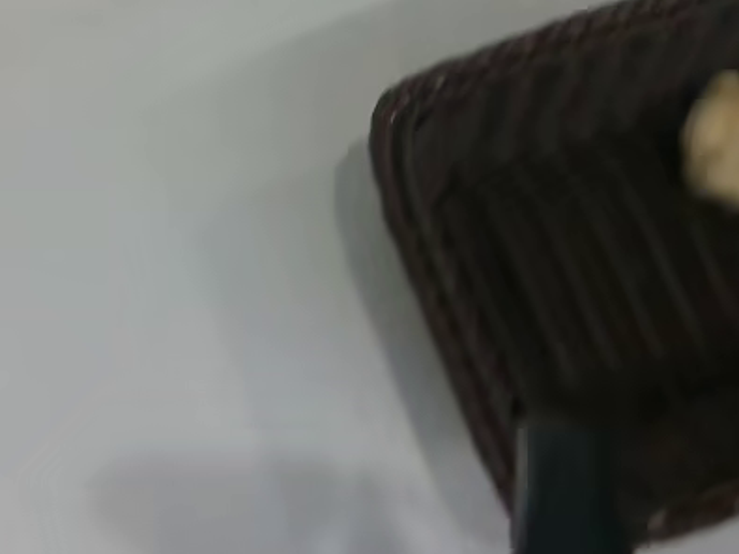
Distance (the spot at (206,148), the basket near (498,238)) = 0.142 m
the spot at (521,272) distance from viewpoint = 0.524 m
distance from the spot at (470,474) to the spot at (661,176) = 0.164 m
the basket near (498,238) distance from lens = 0.526 m
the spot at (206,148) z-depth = 0.535 m
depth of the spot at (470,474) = 0.519 m
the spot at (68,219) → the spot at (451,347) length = 0.200 m
